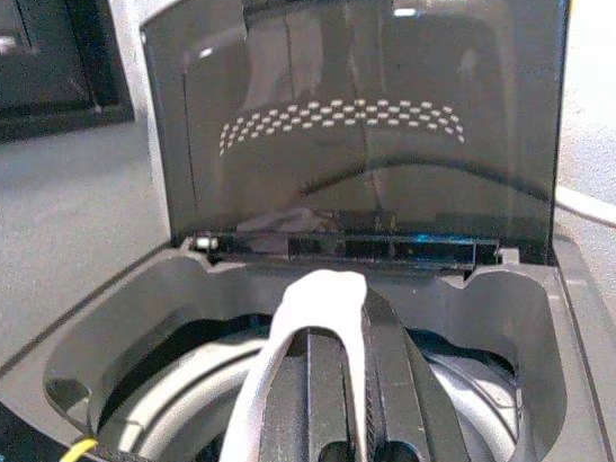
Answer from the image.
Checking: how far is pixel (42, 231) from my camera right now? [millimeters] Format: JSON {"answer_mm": 574}
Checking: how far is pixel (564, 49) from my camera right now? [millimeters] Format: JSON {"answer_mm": 387}
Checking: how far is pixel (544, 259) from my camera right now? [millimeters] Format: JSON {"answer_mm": 433}
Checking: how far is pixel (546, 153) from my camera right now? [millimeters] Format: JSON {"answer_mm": 417}
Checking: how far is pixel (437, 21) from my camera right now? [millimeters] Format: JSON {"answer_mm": 414}
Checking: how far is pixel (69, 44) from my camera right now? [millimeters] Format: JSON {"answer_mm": 637}
